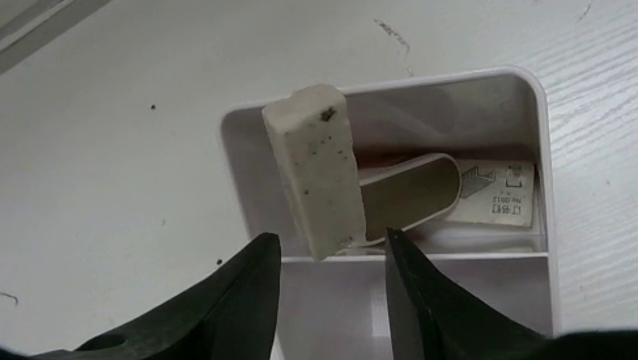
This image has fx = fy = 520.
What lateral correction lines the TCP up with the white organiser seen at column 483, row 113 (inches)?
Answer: right by 2.0 in
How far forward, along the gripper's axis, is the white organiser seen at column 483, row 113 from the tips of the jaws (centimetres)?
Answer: 4.5 cm
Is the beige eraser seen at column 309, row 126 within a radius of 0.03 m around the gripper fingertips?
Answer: no
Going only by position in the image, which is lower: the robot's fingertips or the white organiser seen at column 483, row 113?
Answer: the robot's fingertips
